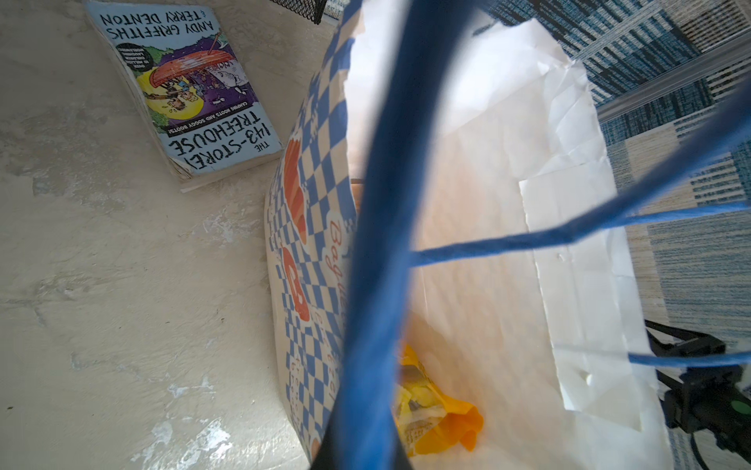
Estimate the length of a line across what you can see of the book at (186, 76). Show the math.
Physical size ≈ 13.5 cm
Edges: (136, 103), (233, 51)
Size in pixels = √((233 − 136)² + (103 − 51)²) = 110 px
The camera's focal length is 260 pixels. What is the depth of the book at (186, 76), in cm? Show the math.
Distance = focal length × physical size ÷ size in pixels = 260 × 13.5 ÷ 110 = 31.9 cm
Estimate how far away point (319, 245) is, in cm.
12.8
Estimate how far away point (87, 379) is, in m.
0.243
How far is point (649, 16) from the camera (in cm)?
49.1
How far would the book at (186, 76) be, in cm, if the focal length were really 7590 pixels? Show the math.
Distance = focal length × physical size ÷ size in pixels = 7590 × 13.5 ÷ 110 = 931.5 cm
